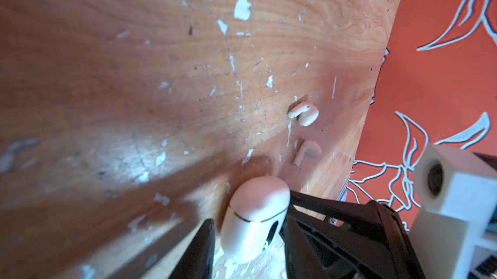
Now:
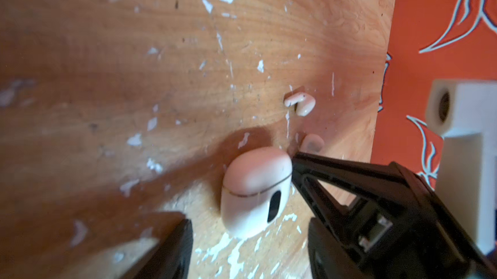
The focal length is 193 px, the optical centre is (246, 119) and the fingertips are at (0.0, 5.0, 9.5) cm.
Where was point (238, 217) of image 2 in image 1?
[238, 240]
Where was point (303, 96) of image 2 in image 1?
[307, 107]
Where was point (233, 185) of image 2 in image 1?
[237, 207]
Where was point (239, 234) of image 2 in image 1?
[236, 257]
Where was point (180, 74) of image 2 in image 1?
[191, 104]
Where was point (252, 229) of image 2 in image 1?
[248, 255]
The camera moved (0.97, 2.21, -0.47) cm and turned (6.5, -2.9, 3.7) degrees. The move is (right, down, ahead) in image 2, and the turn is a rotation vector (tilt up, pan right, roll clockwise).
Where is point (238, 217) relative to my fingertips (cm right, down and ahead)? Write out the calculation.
Same point in image 1: (238, 240)
Lens distortion: small
Corrected for the turn = (238, 240) rotated by (-6.5, 2.9, -3.7) degrees = (257, 273)
Parallax in y = 273 - 217 = 56 px
Pixels from centre = 273 - 119 = 154 px
Depth = (focal length · move down - pixels from centre · move ahead) / parallax = (193 · 2.21 - 154 · (-0.47)) / 56 = (426.53 - (-72.38)) / 56 = 498.91 / 56 = 8.9 cm
Right of the camera ≈ -0.4 cm
Down from the camera ≈ 4.3 cm
From the fingertips = (right, down, depth) - fingertips = (-0.4, 4.3, 8.9) - (0.0, 5.0, 9.5) = (-0.4, -0.7, -0.6) cm
Between the fingers? yes
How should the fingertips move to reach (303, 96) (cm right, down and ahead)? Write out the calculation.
Same point in image 1: (307, 107)
Lens distortion: small
Corrected for the turn = (307, 107) rotated by (-6.5, 2.9, -3.7) degrees = (318, 125)
Parallax in y = 125 - 96 = 29 px
Pixels from centre = 125 - 119 = 6 px
Depth = (focal length · move down - pixels from centre · move ahead) / parallax = (193 · 2.21 - 6 · (-0.47)) / 29 = (426.53 - (-2.82)) / 29 = 429.35 / 29 = 14.8 cm
Right of the camera ≈ 4.4 cm
Down from the camera ≈ -1.6 cm
From the fingertips = (right, down, depth) - fingertips = (4.4, -1.6, 14.8) - (0.0, 5.0, 9.5) = (4.4, -6.6, 5.3) cm
Between the fingers? no
